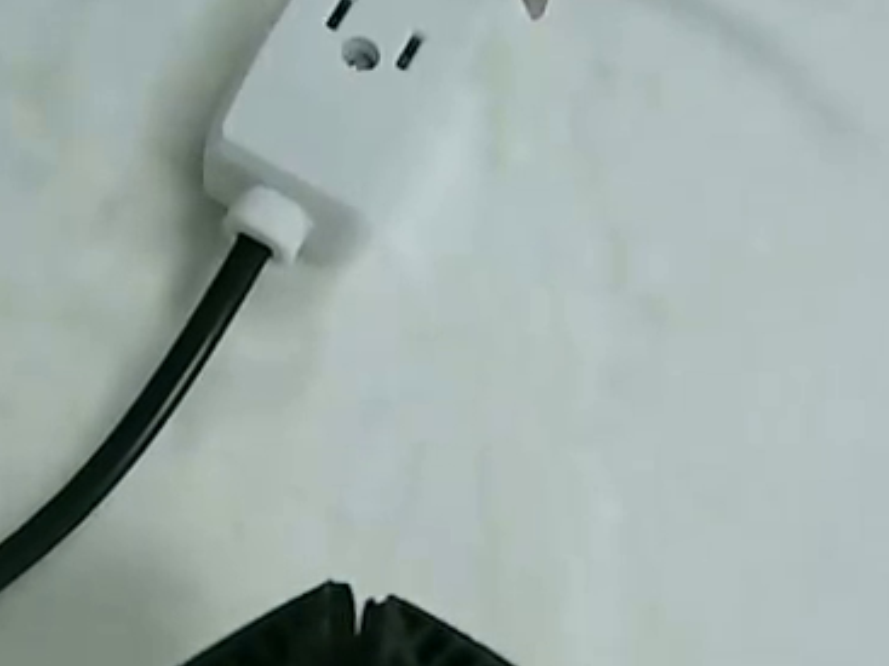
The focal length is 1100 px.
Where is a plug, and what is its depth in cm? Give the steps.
Pixel: (333, 119)
Opposite edges: (260, 50), (435, 150)
Size in pixels = sqrt((435 - 260)^2 + (150 - 50)^2) = 202 px
Real size: about 2.9 cm
Distance = focal length * real size / size in pixels = 1100 * 2.9 / 202 = 15.8 cm
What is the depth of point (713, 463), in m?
0.181
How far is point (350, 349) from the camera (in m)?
0.170
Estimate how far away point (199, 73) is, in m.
0.175
